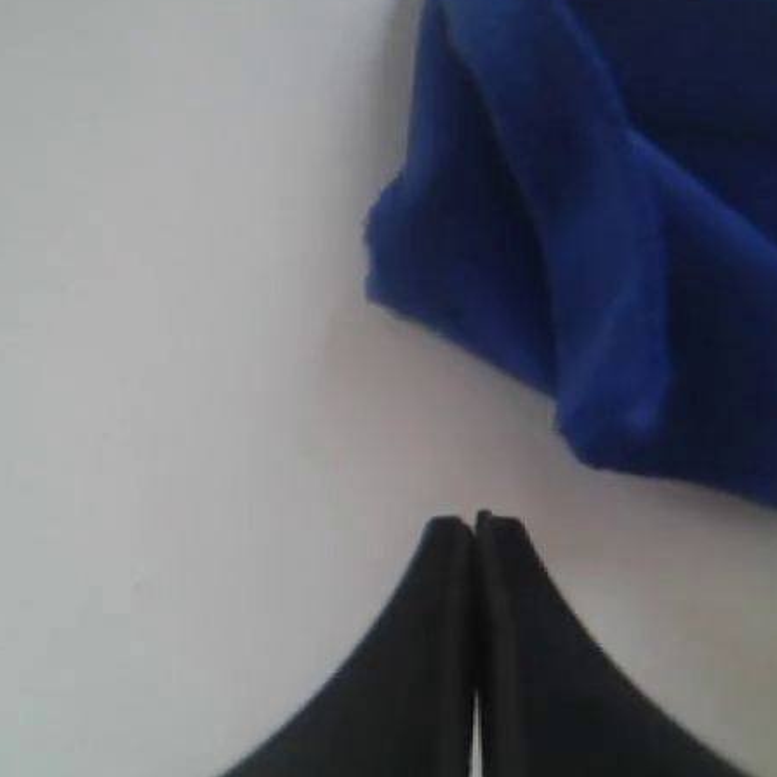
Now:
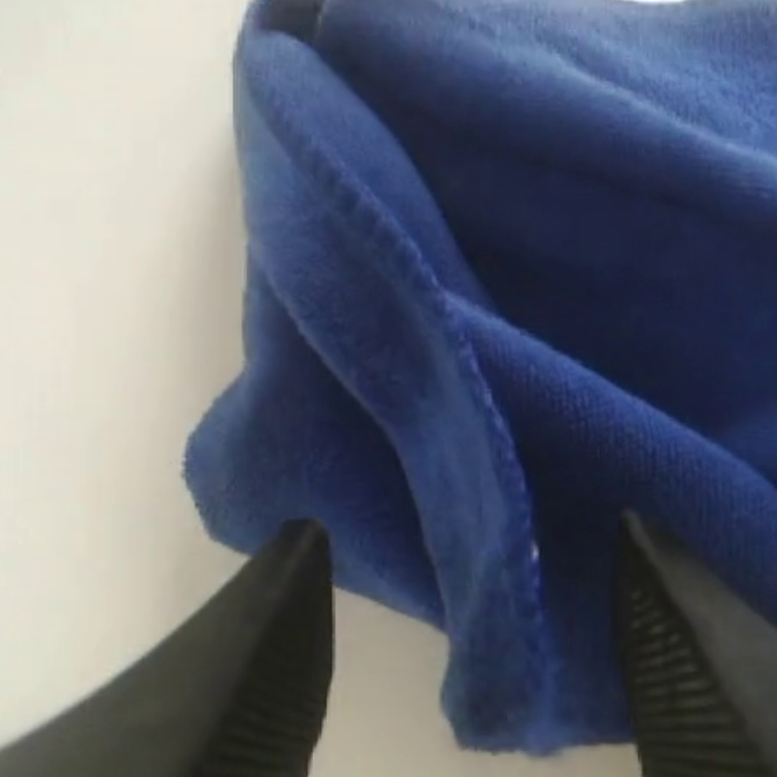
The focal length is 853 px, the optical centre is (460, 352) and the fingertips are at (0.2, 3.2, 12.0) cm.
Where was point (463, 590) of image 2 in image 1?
[590, 336]
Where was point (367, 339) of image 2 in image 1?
[545, 136]
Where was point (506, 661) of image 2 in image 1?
[628, 376]
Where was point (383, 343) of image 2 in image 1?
[554, 141]
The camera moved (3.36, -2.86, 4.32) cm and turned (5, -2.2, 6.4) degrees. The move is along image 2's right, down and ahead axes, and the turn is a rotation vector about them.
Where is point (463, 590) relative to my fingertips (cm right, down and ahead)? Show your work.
In image 1: (590, 336)
Lens distortion: small
Without the rotation = (590, 336) rotated by (-5, 2.2, -6.4) degrees = (625, 394)
Parallax in y = 394 - 590 = -196 px
Pixels from centre = 394 - 352 = 42 px
Depth = (focal length * move down - pixels from centre * move ahead) / parallax = (853 * (-2.86) - 42 * 4.32) / (-196) = (-2439.58 - 181.44) / (-196) = -2621.02 / (-196) = 13.4 cm
Right of the camera = (x - centre x) * depth / focal length = (463 - 460) * 13.4 / 853 = 0.0 cm
Down from the camera = (y - centre y) * depth / focal length = (590 - 352) * 13.4 / 853 = 3.7 cm
From the fingertips = (right, down, depth) - fingertips = (0.0, 3.7, 13.4) - (0.2, 3.2, 12.0) = (-0.2, 0.5, 1.4) cm
Between the fingers? maybe
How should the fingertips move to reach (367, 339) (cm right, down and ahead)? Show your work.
In image 1: (545, 136)
Lens distortion: small
Without the rotation = (545, 136) rotated by (-5, 2.2, -6.4) degrees = (556, 203)
Parallax in x = 556 - 367 = 189 px
Pixels from centre = 556 - 460 = 96 px
Depth = (focal length * move right - pixels from centre * move ahead) / parallax = (853 * 3.36 - 96 * 4.32) / 189 = (2866.08 - 414.72) / 189 = 2451.36 / 189 = 13.0 cm
Right of the camera = (x - centre x) * depth / focal length = (367 - 460) * 13.0 / 853 = -1.4 cm
Down from the camera = (y - centre y) * depth / focal length = (339 - 352) * 13.0 / 853 = -0.2 cm
From the fingertips = (right, down, depth) - fingertips = (-1.4, -0.2, 13.0) - (0.2, 3.2, 12.0) = (-1.6, -3.4, 1.0) cm
Between the fingers? no
